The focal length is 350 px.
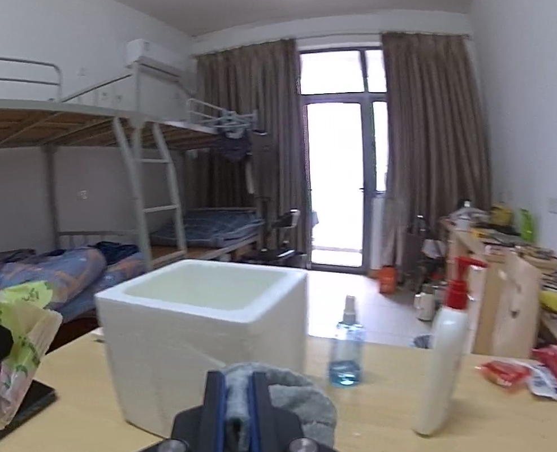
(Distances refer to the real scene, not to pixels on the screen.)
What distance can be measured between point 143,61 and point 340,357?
3585mm

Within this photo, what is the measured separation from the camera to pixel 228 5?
3.340 meters

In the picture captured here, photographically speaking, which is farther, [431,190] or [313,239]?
[313,239]

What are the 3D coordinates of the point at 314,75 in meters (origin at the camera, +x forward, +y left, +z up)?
(3.804, -0.458, 1.776)

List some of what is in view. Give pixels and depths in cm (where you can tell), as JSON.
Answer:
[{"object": "white foam box", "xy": [201, 337], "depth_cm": 26.5}, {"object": "white pump bottle", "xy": [444, 365], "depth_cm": 30.4}, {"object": "grey sock", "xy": [292, 405]}, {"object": "pack", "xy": [17, 354], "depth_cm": 13.6}, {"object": "blue spray bottle", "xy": [346, 354], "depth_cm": 42.4}]

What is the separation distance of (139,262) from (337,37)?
3.287 m

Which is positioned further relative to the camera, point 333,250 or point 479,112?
point 333,250

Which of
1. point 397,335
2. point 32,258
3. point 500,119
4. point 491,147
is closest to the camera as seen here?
point 32,258

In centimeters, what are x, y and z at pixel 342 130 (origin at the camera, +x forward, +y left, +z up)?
(377.7, -73.3, 108.6)

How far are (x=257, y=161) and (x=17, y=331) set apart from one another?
3517 mm

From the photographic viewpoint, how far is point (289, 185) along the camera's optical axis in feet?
12.607

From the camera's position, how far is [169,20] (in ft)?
11.557

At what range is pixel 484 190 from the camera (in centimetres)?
309.4

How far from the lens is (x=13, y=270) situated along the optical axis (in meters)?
1.225

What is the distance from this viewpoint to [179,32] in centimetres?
383.2

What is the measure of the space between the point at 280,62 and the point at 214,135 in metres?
1.457

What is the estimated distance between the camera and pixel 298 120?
376.1cm

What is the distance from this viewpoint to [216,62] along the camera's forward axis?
4000 mm
